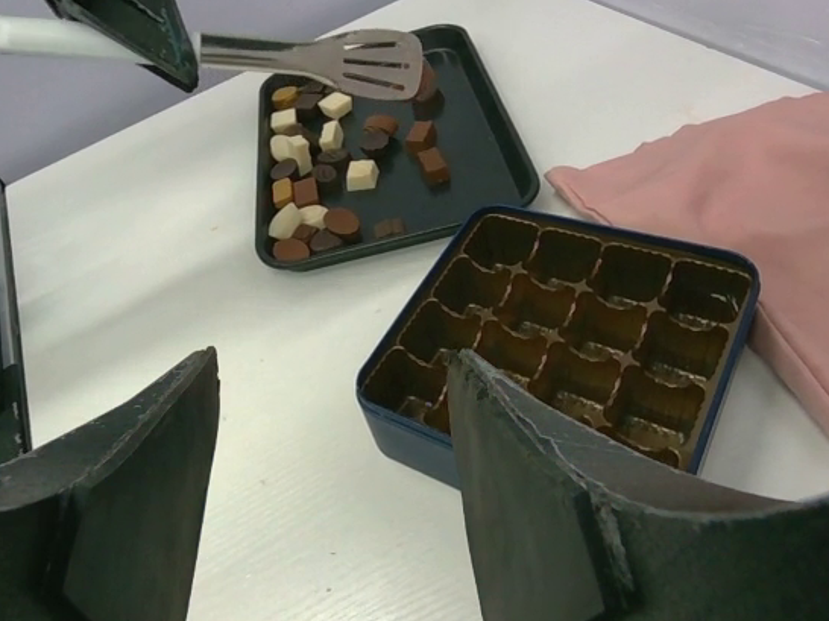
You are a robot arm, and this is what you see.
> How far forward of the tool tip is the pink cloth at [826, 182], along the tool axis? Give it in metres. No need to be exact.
0.24 metres.
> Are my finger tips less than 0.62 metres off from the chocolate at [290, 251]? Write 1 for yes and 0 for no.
1
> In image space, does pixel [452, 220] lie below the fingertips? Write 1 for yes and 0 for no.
0.
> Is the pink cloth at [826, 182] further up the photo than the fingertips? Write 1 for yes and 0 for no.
1.
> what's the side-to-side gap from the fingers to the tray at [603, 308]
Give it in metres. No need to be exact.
Right 0.16 metres.
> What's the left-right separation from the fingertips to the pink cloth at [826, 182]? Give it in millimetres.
Right 322 millimetres.
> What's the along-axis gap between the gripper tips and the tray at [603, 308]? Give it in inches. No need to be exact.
6 inches.
